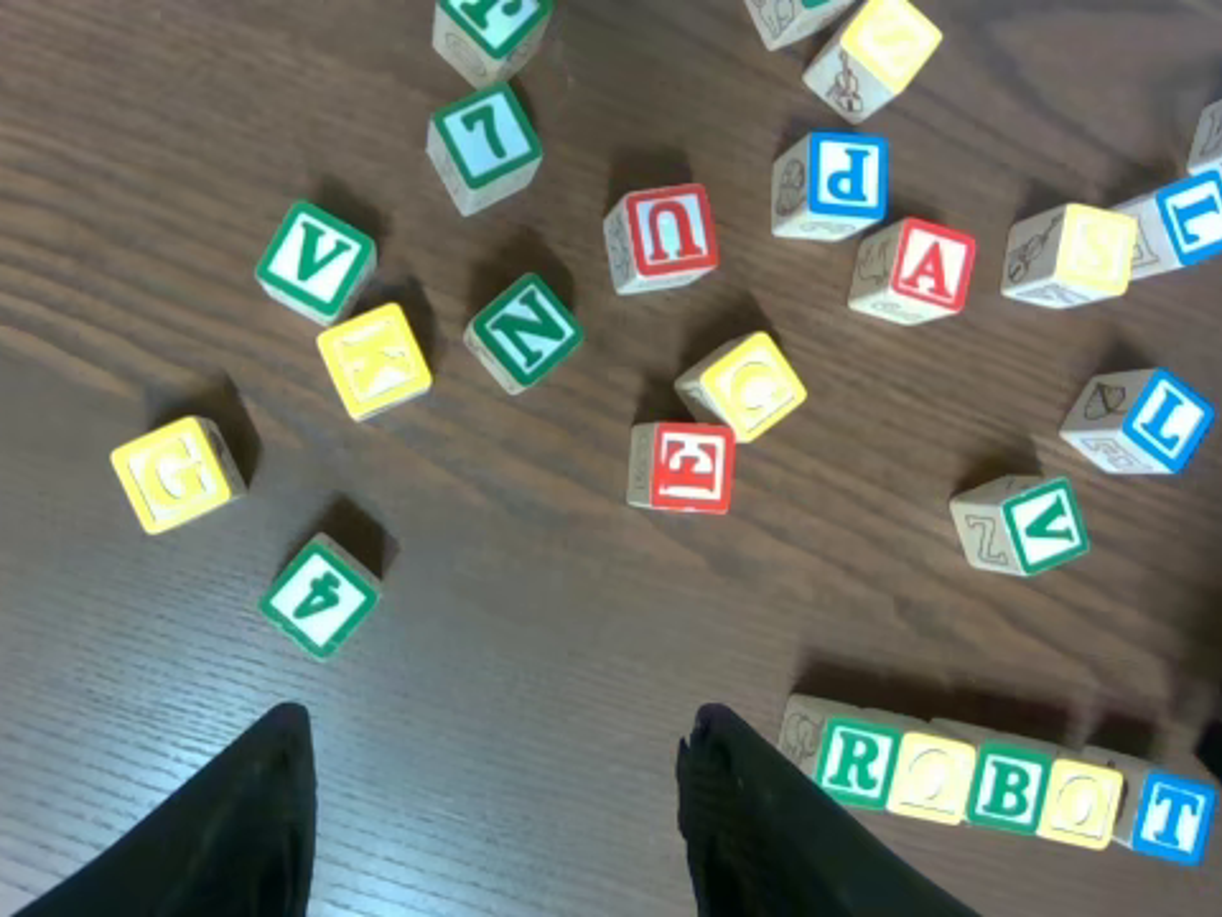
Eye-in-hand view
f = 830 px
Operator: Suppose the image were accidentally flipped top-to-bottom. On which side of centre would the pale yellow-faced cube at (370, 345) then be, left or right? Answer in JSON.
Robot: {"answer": "left"}
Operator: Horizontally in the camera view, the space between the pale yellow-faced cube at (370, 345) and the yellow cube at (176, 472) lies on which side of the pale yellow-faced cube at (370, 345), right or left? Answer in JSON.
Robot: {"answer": "left"}
